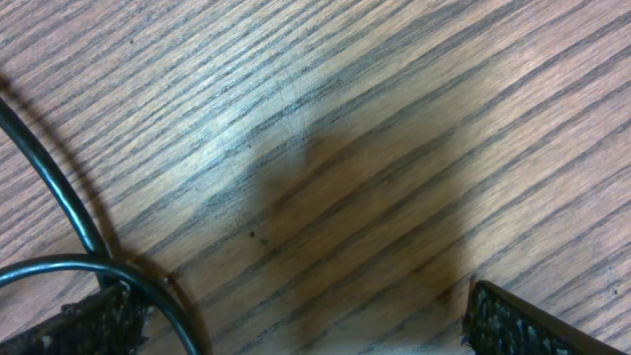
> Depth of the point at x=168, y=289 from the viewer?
Around 9.5cm.
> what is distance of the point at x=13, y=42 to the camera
Around 8.9cm.
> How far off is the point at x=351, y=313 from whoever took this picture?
It's about 9.6cm away.
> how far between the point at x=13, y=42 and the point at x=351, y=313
Roughly 12.3cm in a straight line.
